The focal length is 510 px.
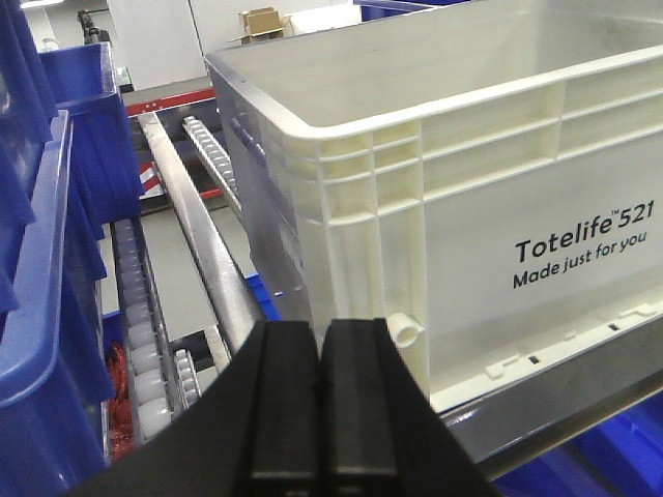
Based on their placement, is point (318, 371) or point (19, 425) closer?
point (318, 371)

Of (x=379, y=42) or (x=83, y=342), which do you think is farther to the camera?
(x=379, y=42)

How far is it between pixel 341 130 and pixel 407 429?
183 millimetres

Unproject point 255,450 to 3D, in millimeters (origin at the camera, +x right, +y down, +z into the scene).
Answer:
(-9, 34, 78)

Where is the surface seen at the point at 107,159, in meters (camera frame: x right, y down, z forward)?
(-0.268, -0.084, 0.663)

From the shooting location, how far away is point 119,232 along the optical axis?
0.682 meters

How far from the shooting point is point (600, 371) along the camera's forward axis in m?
0.393

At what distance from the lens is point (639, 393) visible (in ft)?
1.402

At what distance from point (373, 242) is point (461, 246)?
65 millimetres

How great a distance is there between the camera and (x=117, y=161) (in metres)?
0.674

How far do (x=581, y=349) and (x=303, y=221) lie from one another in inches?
9.71

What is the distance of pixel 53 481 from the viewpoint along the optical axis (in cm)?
24.2

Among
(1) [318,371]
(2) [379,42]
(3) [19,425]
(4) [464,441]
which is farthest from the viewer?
(2) [379,42]

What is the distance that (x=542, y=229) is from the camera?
33.0 centimetres

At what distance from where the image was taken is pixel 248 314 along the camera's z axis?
1.418 ft

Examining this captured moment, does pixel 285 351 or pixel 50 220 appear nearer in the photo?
pixel 285 351

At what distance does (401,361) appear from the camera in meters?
0.099

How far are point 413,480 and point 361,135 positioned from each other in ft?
0.635

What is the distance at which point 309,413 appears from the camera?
0.086 metres

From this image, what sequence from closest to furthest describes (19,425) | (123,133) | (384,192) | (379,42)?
(19,425) → (384,192) → (379,42) → (123,133)

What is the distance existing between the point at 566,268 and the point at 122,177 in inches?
21.70

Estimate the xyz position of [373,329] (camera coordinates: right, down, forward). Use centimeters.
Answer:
(1.2, 2.2, 11.0)
